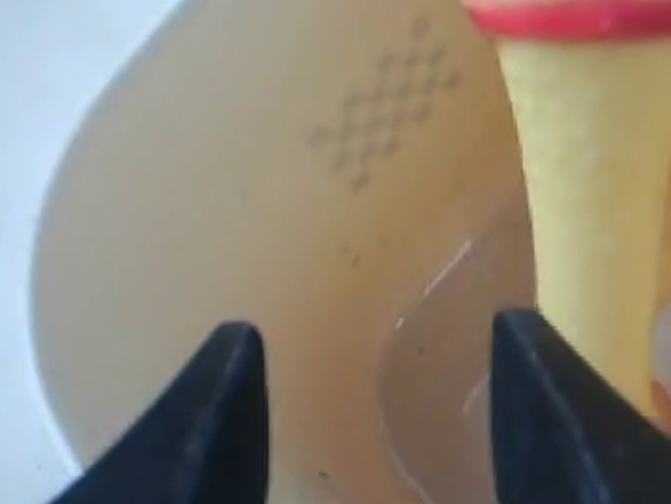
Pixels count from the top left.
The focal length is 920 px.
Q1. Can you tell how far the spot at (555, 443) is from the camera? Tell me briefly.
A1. 88 mm or so.

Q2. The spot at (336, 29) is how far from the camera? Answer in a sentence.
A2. I'd say 210 mm.

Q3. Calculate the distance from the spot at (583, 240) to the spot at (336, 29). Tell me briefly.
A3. Just about 77 mm.

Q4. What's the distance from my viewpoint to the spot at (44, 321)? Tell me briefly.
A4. 194 mm or so.

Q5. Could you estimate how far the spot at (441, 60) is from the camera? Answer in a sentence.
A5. That's 239 mm.

